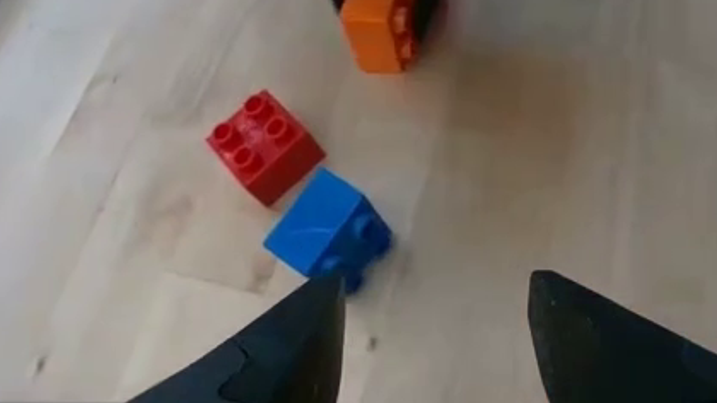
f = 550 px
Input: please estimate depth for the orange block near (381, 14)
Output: 20.0 cm
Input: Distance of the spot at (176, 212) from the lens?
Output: 23.3 cm
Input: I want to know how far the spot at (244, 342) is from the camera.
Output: 7.5 cm
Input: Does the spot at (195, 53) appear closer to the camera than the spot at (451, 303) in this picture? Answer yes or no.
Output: no
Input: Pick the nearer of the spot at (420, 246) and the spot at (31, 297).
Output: the spot at (420, 246)
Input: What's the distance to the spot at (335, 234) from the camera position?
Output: 17.0 cm
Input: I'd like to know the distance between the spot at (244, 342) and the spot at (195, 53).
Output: 22.3 cm
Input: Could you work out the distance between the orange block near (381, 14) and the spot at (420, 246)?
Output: 8.4 cm
